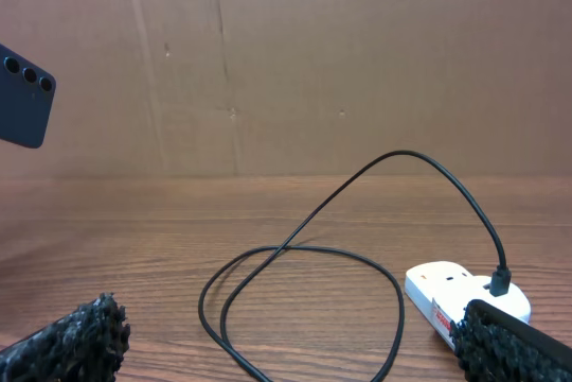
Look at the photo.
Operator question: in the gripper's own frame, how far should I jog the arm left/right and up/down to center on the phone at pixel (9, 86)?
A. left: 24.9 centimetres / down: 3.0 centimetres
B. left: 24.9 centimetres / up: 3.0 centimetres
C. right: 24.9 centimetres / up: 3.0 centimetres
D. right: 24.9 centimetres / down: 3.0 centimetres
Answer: B
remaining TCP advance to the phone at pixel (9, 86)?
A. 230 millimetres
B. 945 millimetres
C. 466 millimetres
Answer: A
